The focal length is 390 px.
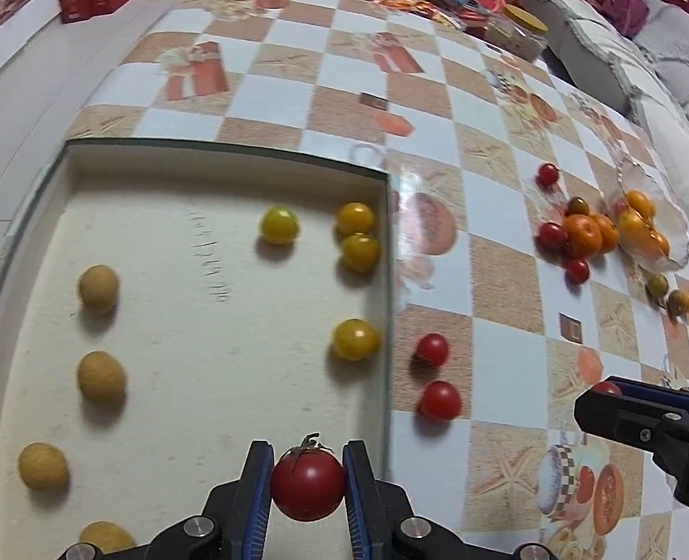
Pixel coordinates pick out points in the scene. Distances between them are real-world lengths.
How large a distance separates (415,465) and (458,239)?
155 millimetres

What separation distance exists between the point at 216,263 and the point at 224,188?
55 mm

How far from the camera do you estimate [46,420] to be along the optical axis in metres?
0.15

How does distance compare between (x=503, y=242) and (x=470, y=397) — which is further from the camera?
(x=503, y=242)

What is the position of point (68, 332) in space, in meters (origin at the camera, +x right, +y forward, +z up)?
(-0.149, 0.172, -0.022)

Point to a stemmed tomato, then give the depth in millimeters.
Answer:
[308,485], 97 millimeters

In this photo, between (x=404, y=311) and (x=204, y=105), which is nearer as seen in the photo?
(x=404, y=311)

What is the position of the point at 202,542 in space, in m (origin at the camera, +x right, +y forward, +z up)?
(-0.028, 0.061, -0.052)

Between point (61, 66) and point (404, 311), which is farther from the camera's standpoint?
point (61, 66)

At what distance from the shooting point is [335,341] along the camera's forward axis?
0.19 meters

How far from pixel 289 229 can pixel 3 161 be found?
1.23 m

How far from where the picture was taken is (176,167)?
0.734 ft

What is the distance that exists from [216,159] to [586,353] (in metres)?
0.29

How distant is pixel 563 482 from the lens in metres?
0.20

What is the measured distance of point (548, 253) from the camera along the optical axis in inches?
11.35

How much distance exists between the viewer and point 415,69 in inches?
14.51

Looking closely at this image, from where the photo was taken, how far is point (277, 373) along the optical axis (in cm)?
19.2

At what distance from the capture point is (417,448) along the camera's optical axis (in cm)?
19.5
